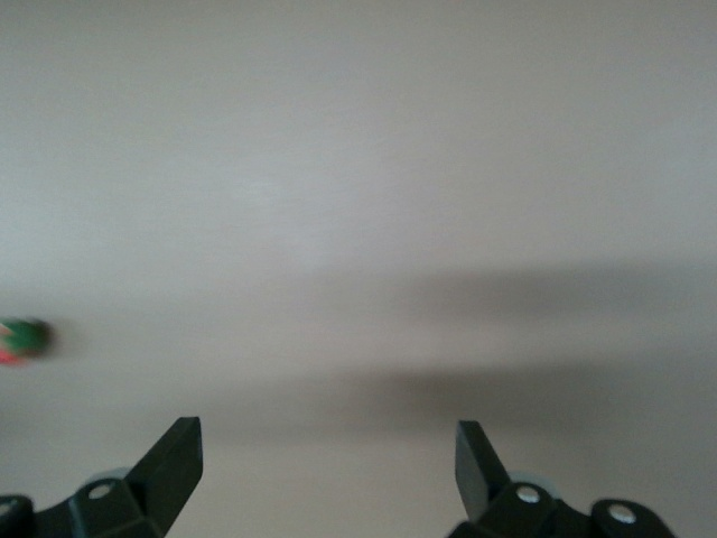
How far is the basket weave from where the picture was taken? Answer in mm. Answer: Basket weave not found.
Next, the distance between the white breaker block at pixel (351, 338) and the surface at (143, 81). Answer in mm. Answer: Not in view.
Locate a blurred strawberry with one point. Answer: (22, 339)
